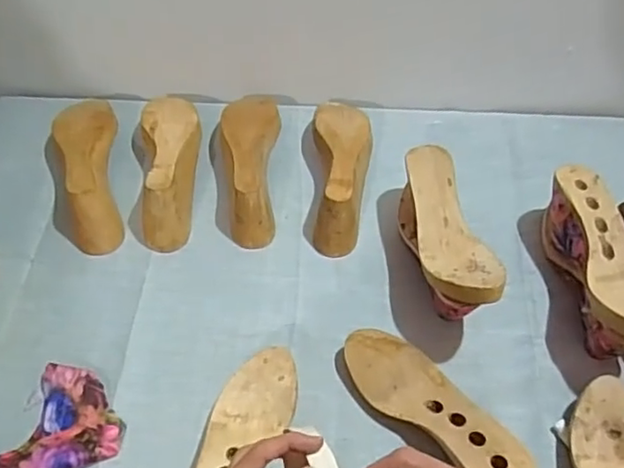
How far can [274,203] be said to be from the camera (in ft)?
2.759

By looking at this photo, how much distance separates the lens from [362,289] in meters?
0.783

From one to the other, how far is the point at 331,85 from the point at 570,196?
1.648ft

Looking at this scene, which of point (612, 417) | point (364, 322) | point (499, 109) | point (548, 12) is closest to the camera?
point (612, 417)

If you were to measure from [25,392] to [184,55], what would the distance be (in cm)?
59.1

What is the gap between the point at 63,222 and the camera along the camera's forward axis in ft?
2.707

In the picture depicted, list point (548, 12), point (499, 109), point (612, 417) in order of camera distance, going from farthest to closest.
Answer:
point (499, 109) > point (548, 12) > point (612, 417)

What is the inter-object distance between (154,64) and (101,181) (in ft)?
0.980

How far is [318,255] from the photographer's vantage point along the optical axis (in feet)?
2.660

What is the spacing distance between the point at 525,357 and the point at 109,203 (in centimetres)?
56.4

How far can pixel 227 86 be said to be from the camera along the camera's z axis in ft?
3.499

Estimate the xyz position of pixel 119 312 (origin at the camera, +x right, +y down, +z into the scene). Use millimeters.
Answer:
(-237, 96, 752)

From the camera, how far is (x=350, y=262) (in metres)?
0.806

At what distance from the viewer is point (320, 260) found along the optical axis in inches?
31.83

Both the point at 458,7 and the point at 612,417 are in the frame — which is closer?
the point at 612,417

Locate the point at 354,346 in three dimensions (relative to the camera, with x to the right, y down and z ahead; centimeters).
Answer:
(5.0, 13.2, 70.7)

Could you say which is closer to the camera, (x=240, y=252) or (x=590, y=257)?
(x=590, y=257)

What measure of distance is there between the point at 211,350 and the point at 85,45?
1.739 feet

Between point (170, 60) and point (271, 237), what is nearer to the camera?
point (271, 237)

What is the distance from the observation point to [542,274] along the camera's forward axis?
2.650ft

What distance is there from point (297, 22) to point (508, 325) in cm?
61.8

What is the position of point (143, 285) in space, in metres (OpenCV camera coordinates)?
(-0.215, 0.066, 0.776)

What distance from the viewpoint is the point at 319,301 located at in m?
0.772
